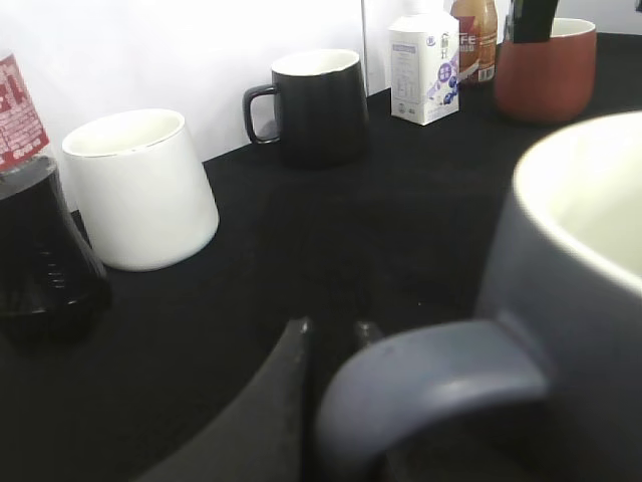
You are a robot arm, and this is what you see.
With the camera as the reference point, is the white cup closer or farther than the carton at <424, 68>?
closer
Considering the location of the dark red mug at <547, 65>, what displacement along the camera's left/right, up/down and forward/back would the black mug at <316, 105> need to reach it? I need it in centimetres. Use signs: + is right and down and forward.
20.3, -3.9, 2.0
Is the black mug at <316, 105> broader than 20 cm?
no
The carton at <424, 68> won't move. To reach it, does the white cup go up or down in the image?
up
Find the carton at <424, 68> in the image. Is the black mug at <316, 105> to the right or left of it?
left
The white cup is where the black mug at <316, 105> has to end up. Which way does it move, left or right?
left
